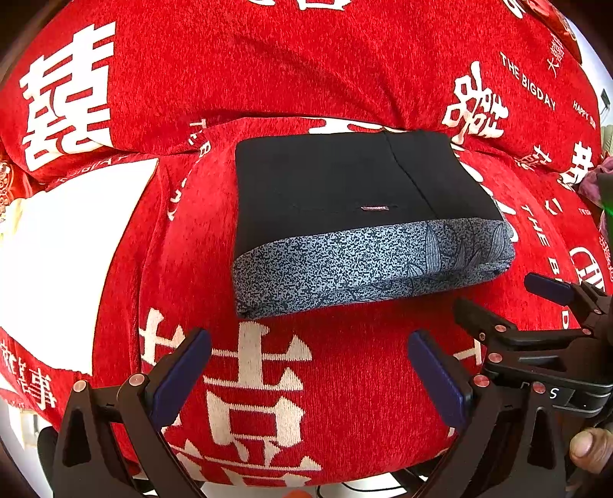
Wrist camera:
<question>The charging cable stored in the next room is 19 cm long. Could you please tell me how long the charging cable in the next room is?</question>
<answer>The charging cable is 19 cm long.</answer>
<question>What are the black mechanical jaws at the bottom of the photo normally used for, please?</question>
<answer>Grasping and picking up objects</answer>
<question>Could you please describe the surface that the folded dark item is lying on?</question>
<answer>It is lying on red fabric decorated with white Chinese characters.</answer>
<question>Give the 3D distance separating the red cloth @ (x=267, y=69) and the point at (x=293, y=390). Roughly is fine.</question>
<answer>Approx. 42 centimeters.</answer>
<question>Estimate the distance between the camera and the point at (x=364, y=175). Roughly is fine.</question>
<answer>Approx. 20 centimeters.</answer>
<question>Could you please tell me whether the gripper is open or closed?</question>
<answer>The gripper is open, with its two fingers spread wide apart.</answer>
